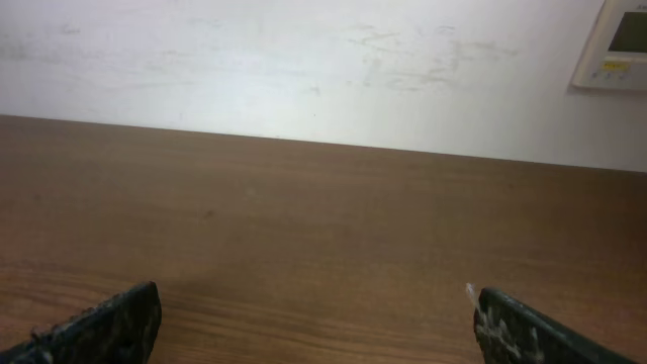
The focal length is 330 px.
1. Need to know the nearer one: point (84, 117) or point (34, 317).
Point (34, 317).
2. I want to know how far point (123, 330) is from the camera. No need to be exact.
8 centimetres.
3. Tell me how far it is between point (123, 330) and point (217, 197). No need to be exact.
39 centimetres.
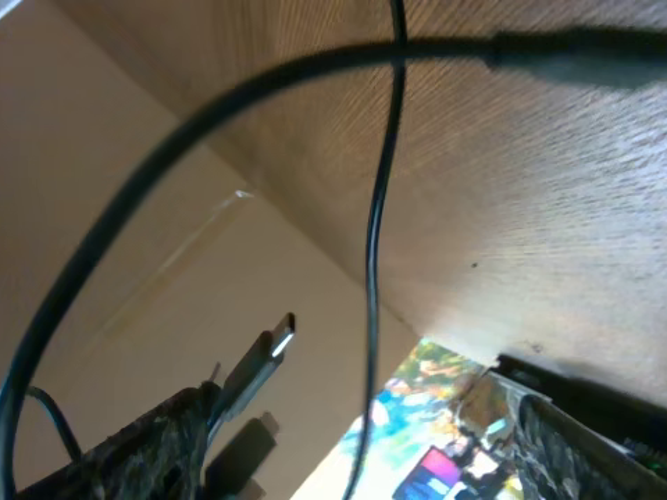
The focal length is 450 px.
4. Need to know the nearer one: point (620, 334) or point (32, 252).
Point (620, 334).
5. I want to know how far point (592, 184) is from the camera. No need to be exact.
14 centimetres.
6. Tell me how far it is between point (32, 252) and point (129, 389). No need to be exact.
25 centimetres.
